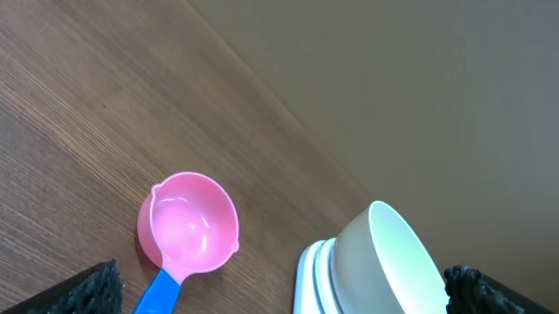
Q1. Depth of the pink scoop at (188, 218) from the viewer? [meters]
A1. 0.281 m

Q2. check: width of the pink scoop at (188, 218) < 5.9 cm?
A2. no

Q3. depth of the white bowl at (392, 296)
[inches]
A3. 11.0 in

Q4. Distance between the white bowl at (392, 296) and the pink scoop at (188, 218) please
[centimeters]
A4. 17.4 cm

